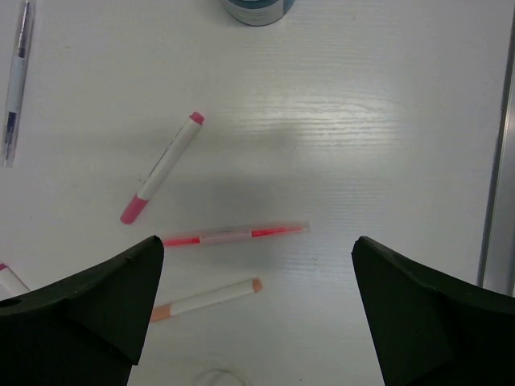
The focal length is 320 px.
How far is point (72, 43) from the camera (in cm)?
27.3
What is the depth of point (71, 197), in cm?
30.0
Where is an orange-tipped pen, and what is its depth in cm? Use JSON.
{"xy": [205, 298], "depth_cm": 30.9}
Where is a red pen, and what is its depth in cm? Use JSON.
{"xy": [235, 233], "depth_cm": 29.6}
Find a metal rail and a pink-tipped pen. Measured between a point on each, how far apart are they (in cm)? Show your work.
Metal rail: at (500, 161), depth ≈ 27.2 cm
Pink-tipped pen: at (162, 168), depth ≈ 28.7 cm
Gap in the image plane ≈ 29.8 cm
Depth gap = 28.7 − 27.2 = 1.5 cm
Distance = √(gap in the image plane² + depth gap²) = √(29.8² + 1.5²) = 29.8 cm
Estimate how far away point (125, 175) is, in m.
0.292
